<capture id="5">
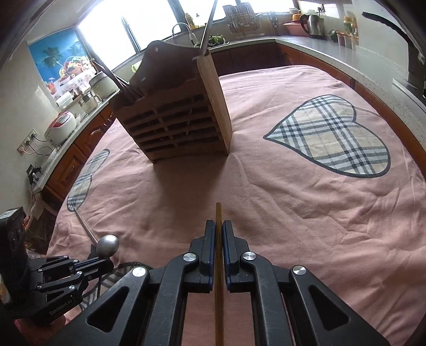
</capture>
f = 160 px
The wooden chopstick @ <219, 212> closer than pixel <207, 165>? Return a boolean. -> True
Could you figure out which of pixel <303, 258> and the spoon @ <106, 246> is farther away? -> The spoon @ <106, 246>
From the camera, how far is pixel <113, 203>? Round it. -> About 10 inches
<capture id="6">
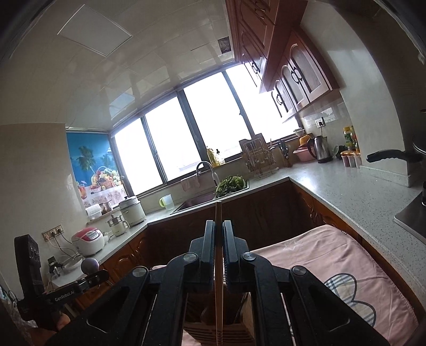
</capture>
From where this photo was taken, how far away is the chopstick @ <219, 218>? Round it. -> About 5 inches
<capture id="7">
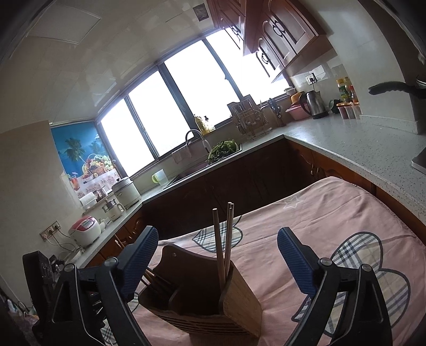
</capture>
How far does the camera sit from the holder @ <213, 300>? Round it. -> About 7 inches
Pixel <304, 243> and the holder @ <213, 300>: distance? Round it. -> About 9 inches
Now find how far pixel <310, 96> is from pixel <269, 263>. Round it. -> About 49 inches
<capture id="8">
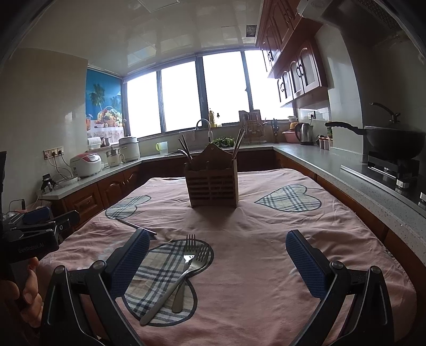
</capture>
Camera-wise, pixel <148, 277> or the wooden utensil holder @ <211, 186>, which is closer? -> Pixel <148, 277>
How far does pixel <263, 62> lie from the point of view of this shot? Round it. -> About 72 inches
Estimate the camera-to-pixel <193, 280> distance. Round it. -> About 9 inches
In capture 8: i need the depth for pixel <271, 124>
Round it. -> About 71 inches
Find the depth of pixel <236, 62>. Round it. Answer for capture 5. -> About 39 inches
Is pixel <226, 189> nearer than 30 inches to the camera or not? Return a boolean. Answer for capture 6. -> False
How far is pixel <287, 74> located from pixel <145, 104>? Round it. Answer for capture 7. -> About 73 inches
